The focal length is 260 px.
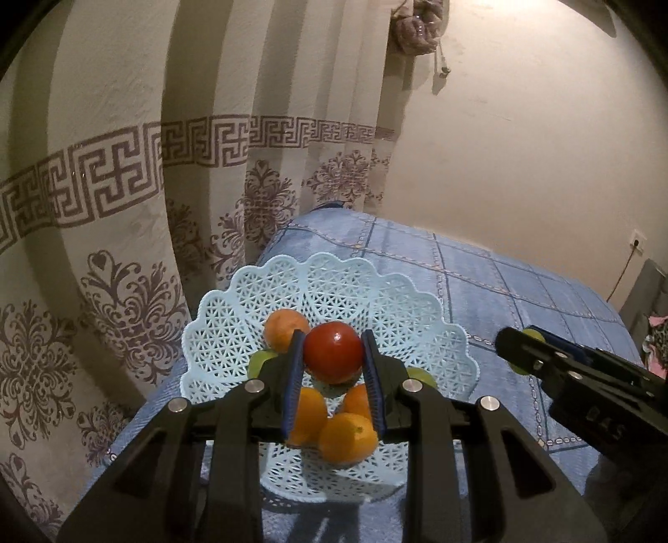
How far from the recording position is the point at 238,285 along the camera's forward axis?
0.21m

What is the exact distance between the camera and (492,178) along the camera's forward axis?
0.87 m

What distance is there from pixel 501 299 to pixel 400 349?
225mm

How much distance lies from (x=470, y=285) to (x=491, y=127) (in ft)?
2.86

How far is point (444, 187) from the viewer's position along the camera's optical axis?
97.1 centimetres

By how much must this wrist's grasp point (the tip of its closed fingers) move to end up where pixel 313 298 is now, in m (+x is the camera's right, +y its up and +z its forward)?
(-0.017, 0.011, 0.120)

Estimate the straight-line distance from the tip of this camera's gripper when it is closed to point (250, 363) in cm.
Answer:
8.4

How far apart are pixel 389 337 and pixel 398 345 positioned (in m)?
0.01

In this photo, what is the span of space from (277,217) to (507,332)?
349mm

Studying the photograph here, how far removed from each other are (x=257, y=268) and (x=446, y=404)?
19.1cm

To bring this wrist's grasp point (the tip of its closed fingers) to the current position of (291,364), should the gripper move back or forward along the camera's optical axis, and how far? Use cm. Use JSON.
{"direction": "back", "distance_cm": 4.1}

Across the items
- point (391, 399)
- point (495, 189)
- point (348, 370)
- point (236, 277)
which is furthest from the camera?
point (495, 189)

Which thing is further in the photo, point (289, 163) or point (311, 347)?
point (289, 163)

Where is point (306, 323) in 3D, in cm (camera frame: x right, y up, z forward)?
(-2.1, -4.0, 21.2)

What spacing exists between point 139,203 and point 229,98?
0.12 meters

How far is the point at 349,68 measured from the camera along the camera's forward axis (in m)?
0.43

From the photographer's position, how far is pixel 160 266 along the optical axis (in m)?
0.16

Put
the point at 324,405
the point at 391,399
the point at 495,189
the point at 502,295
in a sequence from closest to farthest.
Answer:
1. the point at 391,399
2. the point at 324,405
3. the point at 502,295
4. the point at 495,189

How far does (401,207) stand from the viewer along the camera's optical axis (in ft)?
3.55

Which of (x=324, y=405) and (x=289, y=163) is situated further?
(x=289, y=163)

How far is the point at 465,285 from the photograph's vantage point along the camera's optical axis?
341 millimetres

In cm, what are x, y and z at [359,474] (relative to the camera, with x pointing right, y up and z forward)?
(1.7, -11.9, 11.9)

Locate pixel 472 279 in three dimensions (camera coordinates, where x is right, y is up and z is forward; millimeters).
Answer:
(220, -7, 360)

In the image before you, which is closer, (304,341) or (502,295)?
(304,341)

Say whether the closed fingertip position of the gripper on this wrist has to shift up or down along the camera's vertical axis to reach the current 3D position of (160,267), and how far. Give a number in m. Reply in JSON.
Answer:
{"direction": "up", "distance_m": 0.040}

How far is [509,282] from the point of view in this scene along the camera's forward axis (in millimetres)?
374

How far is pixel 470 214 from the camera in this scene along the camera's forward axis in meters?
0.98
